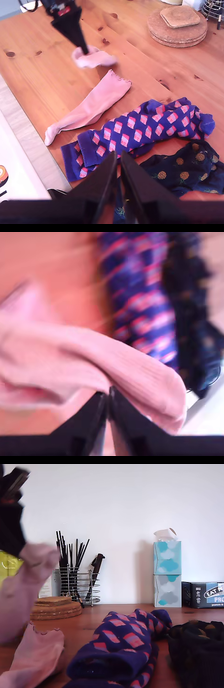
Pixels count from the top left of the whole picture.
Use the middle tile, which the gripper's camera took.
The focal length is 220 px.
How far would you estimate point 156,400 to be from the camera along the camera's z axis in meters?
0.135

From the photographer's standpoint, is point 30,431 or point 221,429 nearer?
point 30,431

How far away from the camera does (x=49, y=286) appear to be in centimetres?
24.5

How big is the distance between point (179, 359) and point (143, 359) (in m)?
0.236

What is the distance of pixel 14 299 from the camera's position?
223 millimetres

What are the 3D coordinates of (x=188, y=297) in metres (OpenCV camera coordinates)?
(0.114, -0.069, 0.334)

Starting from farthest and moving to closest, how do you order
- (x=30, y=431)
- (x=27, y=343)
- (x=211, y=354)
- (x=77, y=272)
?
1. (x=211, y=354)
2. (x=77, y=272)
3. (x=30, y=431)
4. (x=27, y=343)

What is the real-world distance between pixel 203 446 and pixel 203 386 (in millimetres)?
334

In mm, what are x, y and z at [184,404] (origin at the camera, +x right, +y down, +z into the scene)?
(46, 39, 141)

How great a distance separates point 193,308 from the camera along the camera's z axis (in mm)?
337

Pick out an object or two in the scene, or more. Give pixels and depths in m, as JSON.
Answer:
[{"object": "pale pink sock", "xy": [88, 358], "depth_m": 0.156}]

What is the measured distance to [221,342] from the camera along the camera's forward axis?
348 millimetres

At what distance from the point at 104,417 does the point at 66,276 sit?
0.192 m

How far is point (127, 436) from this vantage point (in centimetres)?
7.9

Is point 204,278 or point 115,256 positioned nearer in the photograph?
point 115,256

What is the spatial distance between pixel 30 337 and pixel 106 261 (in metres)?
0.141

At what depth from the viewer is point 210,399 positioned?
0.404 m

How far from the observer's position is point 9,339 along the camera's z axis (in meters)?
0.197
